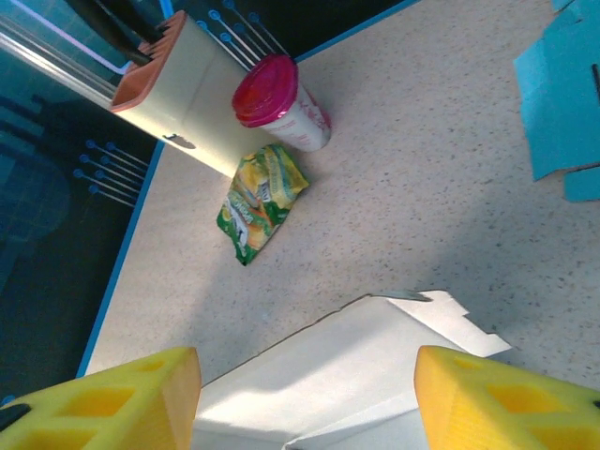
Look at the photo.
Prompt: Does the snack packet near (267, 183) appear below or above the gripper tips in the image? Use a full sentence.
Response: The snack packet near (267, 183) appears above the gripper tips in the image.

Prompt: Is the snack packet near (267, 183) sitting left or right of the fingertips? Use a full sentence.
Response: To bring the tool in line with the snack packet near (267, 183), nudge it left.

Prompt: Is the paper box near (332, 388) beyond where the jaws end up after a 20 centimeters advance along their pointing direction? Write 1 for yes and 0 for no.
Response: 0

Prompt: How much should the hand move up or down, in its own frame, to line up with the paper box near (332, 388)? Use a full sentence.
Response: For the arm to point straight at the paper box near (332, 388), its up/down shift in the gripper's own frame is 12.8 centimeters down.

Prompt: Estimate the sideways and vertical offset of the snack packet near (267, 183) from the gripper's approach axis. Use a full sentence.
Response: To center the snack packet near (267, 183) on the tool axis, the gripper moves 4.5 centimeters left and 7.8 centimeters down.

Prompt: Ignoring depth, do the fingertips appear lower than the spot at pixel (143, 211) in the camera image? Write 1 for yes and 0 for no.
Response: 1.

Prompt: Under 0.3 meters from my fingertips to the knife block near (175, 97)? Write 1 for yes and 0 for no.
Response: 0

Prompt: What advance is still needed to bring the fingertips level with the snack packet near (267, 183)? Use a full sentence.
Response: Projected onto the approach axis, the distance from the fingertips to the snack packet near (267, 183) comes to 36.3 centimeters.

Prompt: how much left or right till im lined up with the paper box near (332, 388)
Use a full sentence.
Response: Measured left/right from the fingertips, the paper box near (332, 388) sits 1.8 centimeters right.

